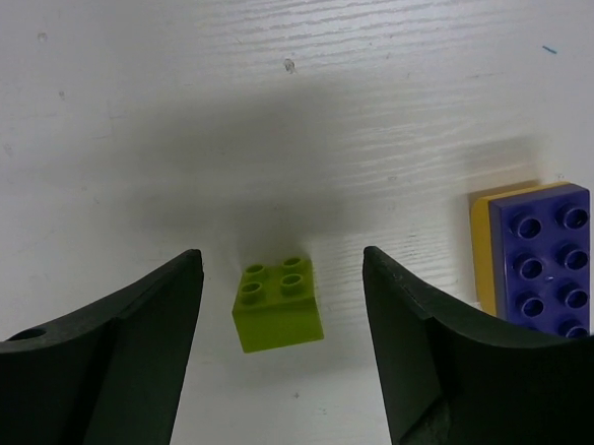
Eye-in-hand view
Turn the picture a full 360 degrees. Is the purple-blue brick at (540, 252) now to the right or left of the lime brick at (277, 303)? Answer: Right.
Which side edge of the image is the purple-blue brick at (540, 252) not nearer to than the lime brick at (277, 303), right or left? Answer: Left.
